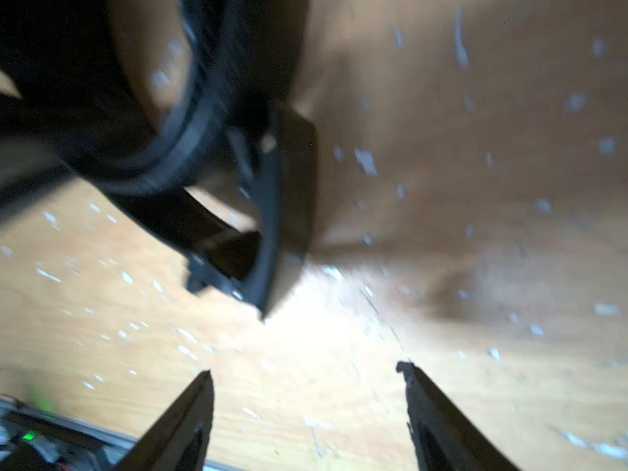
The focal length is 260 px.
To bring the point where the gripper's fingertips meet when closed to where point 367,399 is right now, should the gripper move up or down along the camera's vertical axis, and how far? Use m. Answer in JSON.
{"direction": "down", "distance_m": 0.030}

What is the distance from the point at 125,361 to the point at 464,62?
0.278 m

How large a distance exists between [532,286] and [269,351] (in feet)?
0.414

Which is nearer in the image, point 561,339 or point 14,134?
point 14,134

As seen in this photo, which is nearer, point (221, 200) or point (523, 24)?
point (523, 24)

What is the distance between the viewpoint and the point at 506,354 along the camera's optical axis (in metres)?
0.113

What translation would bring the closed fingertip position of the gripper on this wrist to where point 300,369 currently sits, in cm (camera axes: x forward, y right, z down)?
(5.4, -0.3, 2.0)

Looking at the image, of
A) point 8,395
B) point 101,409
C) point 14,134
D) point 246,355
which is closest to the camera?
point 14,134

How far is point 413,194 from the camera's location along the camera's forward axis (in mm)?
106

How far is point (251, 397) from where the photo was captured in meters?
0.168

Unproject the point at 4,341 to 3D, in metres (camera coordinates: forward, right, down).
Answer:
(0.271, -0.341, 0.109)

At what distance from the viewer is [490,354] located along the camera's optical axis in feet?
0.376

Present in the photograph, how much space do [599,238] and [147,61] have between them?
19.4 cm

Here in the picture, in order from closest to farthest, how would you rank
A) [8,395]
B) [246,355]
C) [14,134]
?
[14,134]
[246,355]
[8,395]

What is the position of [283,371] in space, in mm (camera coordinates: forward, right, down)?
(154, -18, 74)

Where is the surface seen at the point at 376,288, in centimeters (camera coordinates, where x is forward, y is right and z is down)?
(12.2, 2.8, 2.2)

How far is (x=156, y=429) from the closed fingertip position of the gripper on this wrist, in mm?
46

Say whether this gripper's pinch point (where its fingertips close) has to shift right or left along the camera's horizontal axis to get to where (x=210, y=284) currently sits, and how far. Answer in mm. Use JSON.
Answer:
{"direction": "left", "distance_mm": 32}

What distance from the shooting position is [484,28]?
8.6 centimetres

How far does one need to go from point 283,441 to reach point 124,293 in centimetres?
14.4

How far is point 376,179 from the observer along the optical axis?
10.8 cm

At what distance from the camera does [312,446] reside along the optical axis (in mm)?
163

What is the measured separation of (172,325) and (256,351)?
0.064m

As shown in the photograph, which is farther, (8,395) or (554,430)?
(8,395)

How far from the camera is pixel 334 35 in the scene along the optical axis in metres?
0.098

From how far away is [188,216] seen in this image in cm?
12.1

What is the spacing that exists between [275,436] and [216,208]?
14.3 cm
